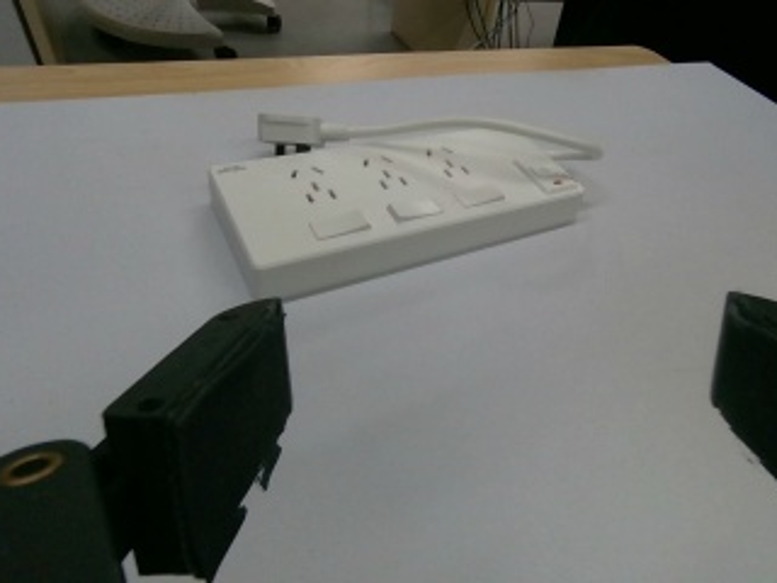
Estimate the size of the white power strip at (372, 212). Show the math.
Actual size: about 21.0 cm
Endpoints: (227, 236), (573, 181)
Size in pixels = sqrt((573 - 227)^2 + (236 - 181)^2) = 350 px
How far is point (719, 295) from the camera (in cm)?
33.2
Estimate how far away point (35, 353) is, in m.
0.22
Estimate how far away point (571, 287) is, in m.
0.31
